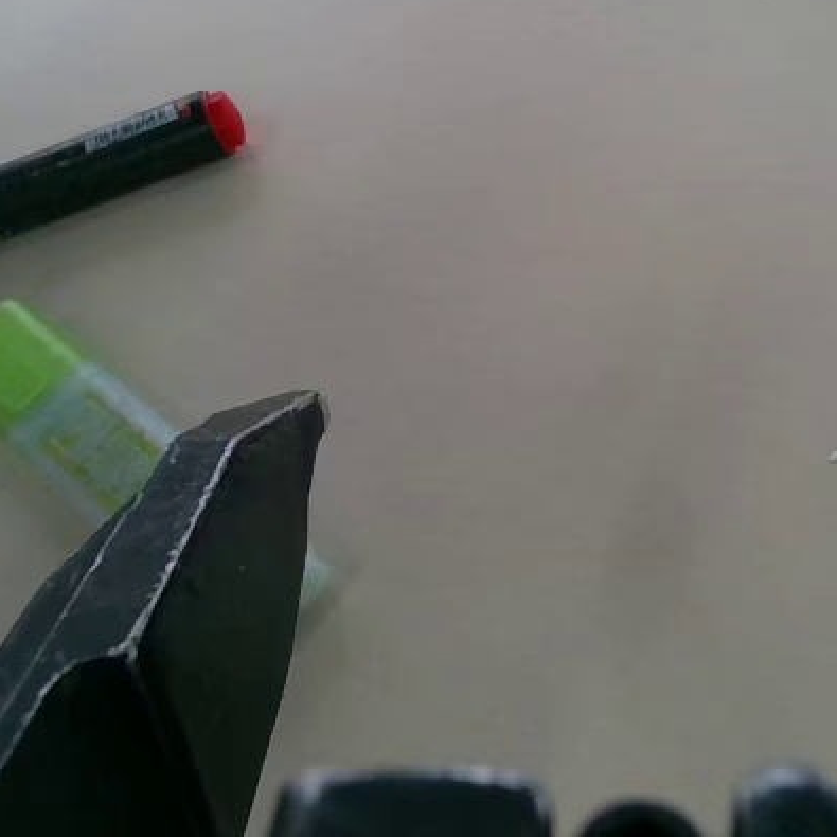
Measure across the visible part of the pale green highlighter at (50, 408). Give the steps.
Actual span ≈ 2.4 cm
Opposite edges: (13, 446), (95, 363)
Span in pixels = √((95 - 13)² + (446 - 363)²) = 117 px
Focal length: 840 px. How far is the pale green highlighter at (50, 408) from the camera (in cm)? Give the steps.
Distance from the camera = focal length × actual span / span in pixels = 840 × 2.4 / 117 = 17.2 cm
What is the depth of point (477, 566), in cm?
15.2
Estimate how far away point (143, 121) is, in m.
0.221
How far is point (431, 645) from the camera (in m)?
0.145
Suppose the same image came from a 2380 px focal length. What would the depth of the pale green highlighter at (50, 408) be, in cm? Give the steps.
Distance from the camera = focal length × actual span / span in pixels = 2380 × 2.4 / 117 = 48.8 cm
